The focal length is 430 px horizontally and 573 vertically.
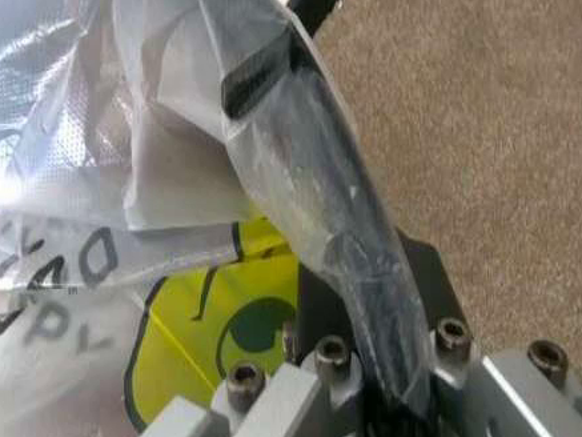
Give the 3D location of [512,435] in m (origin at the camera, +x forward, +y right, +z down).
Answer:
(0.073, 0.039, 0.029)

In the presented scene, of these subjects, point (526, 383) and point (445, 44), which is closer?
point (526, 383)

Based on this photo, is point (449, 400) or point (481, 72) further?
point (481, 72)

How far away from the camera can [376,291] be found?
95 mm

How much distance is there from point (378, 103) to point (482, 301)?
0.583ft

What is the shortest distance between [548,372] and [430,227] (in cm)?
31.7

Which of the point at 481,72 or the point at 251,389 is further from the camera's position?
the point at 481,72

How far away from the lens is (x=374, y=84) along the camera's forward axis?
441mm

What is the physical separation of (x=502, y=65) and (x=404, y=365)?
0.339 meters

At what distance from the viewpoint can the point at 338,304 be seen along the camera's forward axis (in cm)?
10.5

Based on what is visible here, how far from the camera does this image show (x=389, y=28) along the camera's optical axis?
436 millimetres

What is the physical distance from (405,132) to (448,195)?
65 millimetres

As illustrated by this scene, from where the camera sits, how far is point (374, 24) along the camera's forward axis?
445mm

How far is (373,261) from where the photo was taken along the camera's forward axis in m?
0.096

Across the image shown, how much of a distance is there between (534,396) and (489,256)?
30.7cm

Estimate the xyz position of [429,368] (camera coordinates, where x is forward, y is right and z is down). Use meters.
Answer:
(0.091, 0.030, 0.024)

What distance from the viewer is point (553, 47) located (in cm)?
34.1

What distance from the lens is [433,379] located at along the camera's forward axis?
91mm

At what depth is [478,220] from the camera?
0.363 m

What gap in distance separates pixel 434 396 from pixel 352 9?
42.1 cm

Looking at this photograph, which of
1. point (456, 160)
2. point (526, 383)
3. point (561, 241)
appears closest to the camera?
point (526, 383)

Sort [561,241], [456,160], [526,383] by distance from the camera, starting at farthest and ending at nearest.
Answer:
[456,160] → [561,241] → [526,383]

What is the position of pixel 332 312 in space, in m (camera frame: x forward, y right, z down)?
(0.103, 0.010, 0.017)
